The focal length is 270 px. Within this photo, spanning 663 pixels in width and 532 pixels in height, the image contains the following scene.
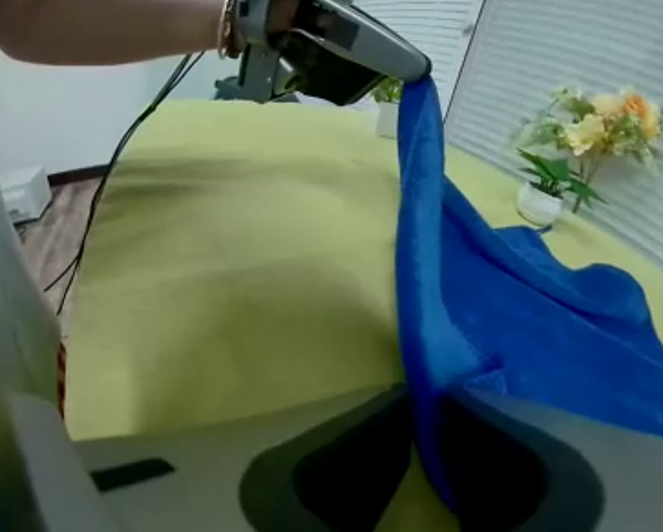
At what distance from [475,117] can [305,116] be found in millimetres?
377

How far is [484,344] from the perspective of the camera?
134 mm

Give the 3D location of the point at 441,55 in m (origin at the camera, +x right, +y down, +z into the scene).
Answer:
(0.236, -0.527, 0.536)

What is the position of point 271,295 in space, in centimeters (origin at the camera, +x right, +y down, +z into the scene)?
(-3.3, 1.6, 15.8)

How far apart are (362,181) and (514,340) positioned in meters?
0.230

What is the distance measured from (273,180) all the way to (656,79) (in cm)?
58.6

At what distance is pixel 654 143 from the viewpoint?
20.6 centimetres

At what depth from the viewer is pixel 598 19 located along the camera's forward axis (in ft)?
0.704

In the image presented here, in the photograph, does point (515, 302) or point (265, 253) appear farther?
point (265, 253)

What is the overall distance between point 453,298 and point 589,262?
0.215m

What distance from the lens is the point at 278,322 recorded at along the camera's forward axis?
0.473 ft

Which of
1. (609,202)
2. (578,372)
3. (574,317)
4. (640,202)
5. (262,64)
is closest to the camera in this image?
(578,372)

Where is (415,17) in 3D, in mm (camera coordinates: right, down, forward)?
(180, -695, 577)

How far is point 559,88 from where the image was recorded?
0.302 m

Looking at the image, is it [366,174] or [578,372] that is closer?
[578,372]

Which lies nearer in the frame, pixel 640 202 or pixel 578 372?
pixel 578 372

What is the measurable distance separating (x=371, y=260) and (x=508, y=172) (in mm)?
474

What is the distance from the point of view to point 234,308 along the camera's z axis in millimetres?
149

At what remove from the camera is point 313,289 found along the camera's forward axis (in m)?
0.163

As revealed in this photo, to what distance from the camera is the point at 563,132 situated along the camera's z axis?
0.301m

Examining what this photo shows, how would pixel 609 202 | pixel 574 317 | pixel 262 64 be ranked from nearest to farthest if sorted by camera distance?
pixel 574 317 → pixel 262 64 → pixel 609 202

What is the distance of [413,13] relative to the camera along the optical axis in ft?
1.898

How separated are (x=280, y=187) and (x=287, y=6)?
0.152 metres
